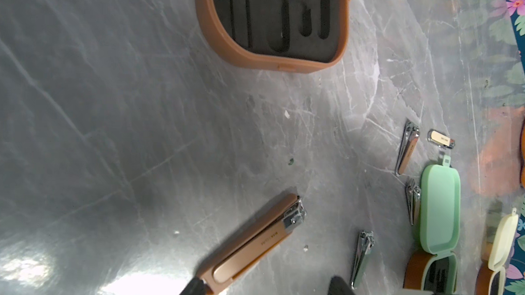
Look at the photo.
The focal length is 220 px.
The side of the gripper that the brown-handled clipper at [238, 256] is on is the left.
To be in line with the lid at [439, 179], the fingertips should slide 236 millimetres to the right.
The forward distance from the fingertips along the gripper's pointing direction to the lid at [439, 179] is 203 millimetres.
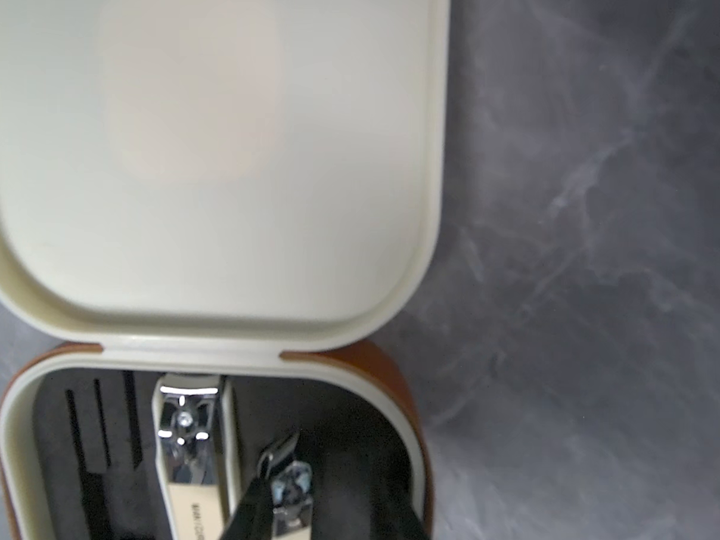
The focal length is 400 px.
The side of the gripper that the large cream-handled clipper at [196, 457] is on is the left.
To be in line with the small clipper at [288, 475], the fingertips should slide 4 millimetres to the left.
The forward distance from the fingertips along the gripper's pointing direction to the large cream-handled clipper at [196, 457] is 6 millimetres.
